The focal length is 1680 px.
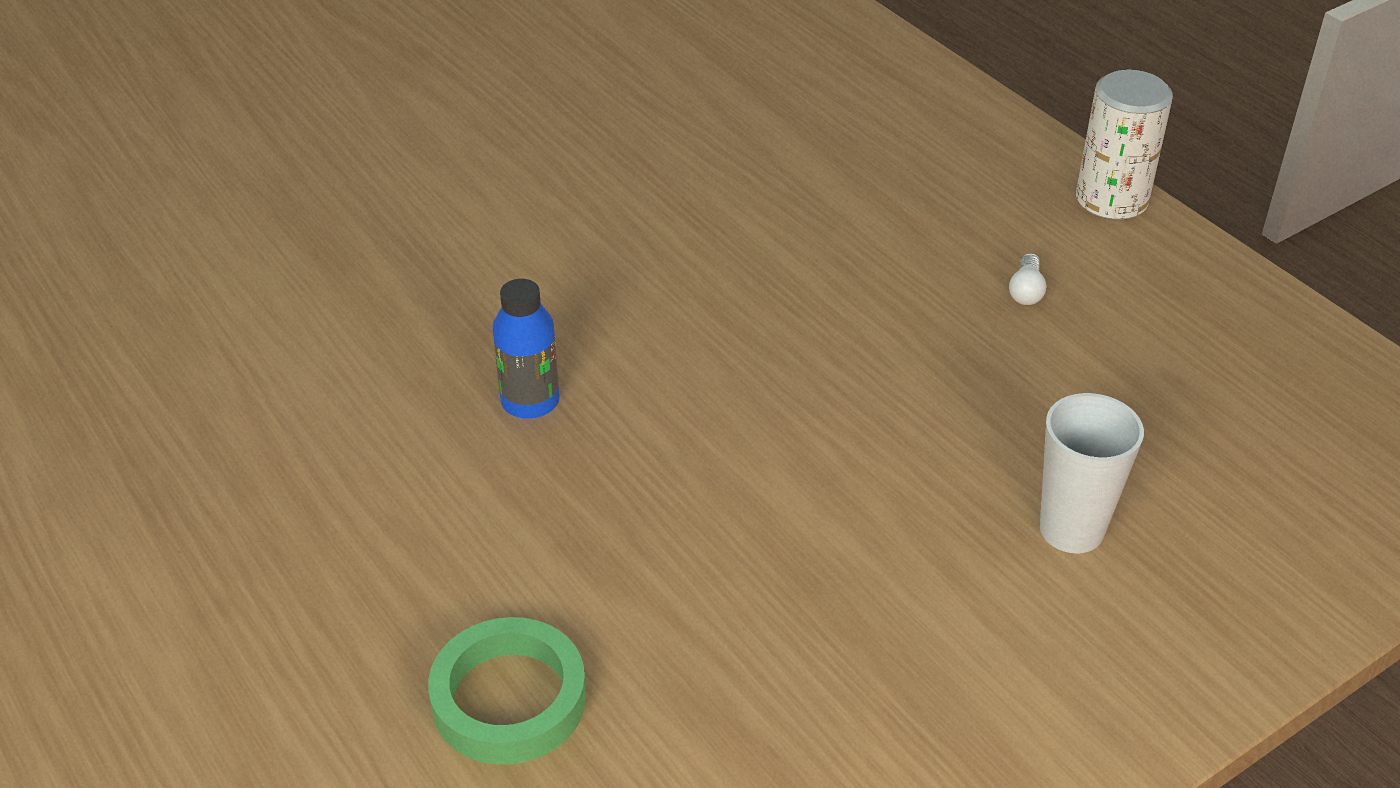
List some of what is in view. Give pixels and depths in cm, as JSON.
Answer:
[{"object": "bottle", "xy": [525, 352], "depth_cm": 128.8}, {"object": "bulb", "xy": [1028, 281], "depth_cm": 141.6}]

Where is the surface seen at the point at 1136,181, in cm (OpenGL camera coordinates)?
(38.7, 18.8, -149.1)

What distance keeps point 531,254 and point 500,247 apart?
30mm

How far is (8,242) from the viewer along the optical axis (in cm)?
150.2

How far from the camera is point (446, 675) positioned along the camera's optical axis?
1122mm

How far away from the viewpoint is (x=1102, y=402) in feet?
3.94

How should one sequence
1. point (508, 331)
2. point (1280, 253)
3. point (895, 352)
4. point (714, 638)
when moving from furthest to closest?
point (1280, 253) → point (895, 352) → point (508, 331) → point (714, 638)

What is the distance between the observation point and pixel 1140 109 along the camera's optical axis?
4.727 ft

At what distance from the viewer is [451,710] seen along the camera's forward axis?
1102mm

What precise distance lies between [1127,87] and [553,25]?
0.62 meters

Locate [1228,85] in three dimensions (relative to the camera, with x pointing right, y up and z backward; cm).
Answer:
(95.8, 55.9, -304.8)

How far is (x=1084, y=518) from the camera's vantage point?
120.1 cm

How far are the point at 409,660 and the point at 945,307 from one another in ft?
1.83

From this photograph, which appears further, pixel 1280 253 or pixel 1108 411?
pixel 1280 253

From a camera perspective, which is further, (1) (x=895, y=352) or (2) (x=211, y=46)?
(2) (x=211, y=46)

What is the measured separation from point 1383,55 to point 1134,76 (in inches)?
50.67

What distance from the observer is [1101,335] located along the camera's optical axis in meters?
1.41

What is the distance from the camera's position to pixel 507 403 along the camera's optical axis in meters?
1.33
